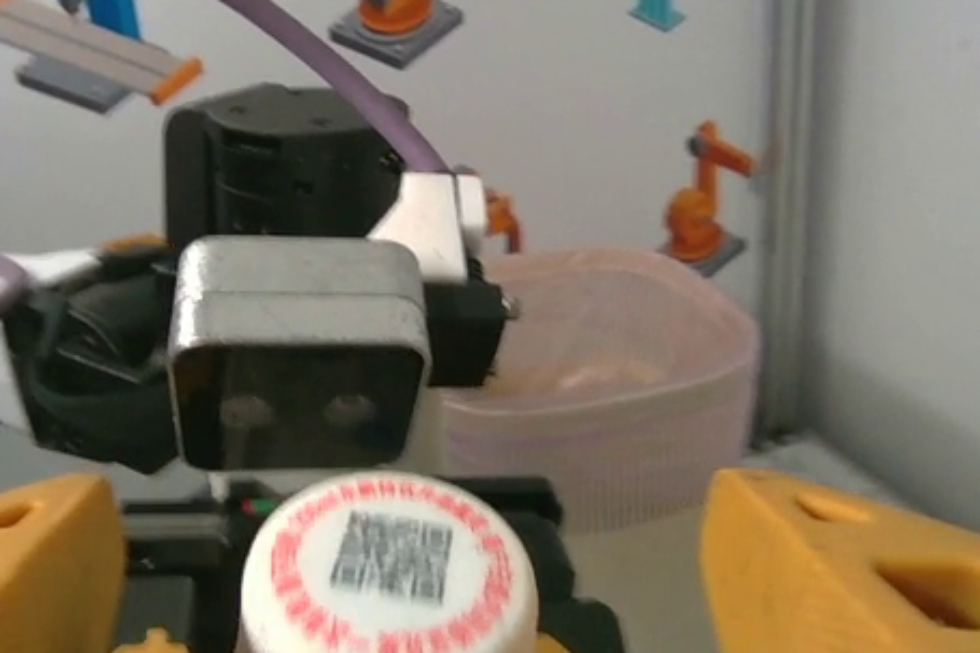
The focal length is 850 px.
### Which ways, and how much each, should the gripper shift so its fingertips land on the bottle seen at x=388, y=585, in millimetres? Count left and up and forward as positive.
(+3, -7, -3)

